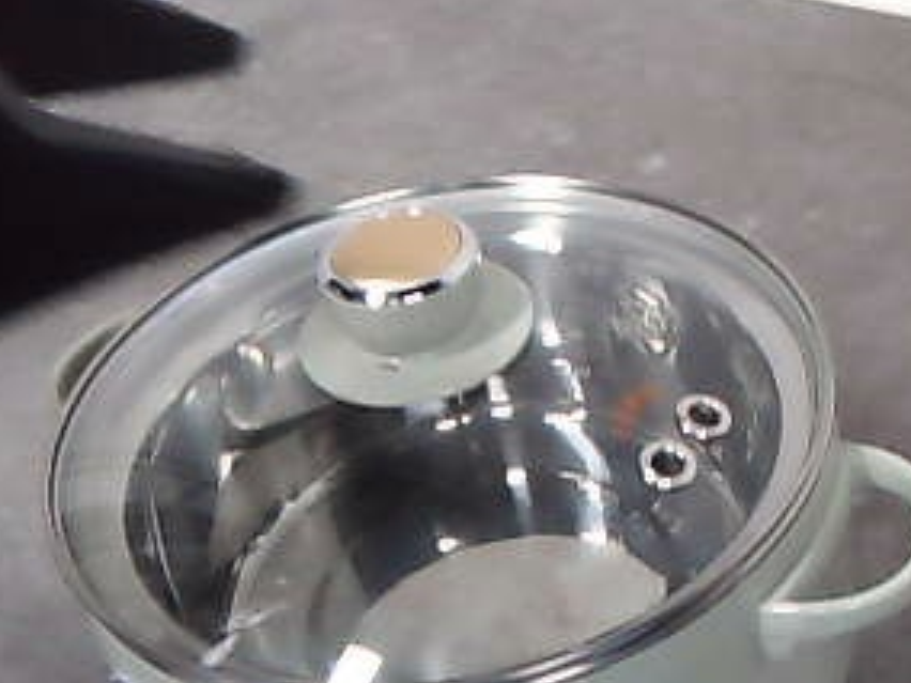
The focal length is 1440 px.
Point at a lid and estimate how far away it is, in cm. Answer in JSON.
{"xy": [447, 444], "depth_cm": 54.0}
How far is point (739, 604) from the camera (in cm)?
38.5
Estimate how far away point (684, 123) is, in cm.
81.2
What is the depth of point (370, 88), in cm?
87.9
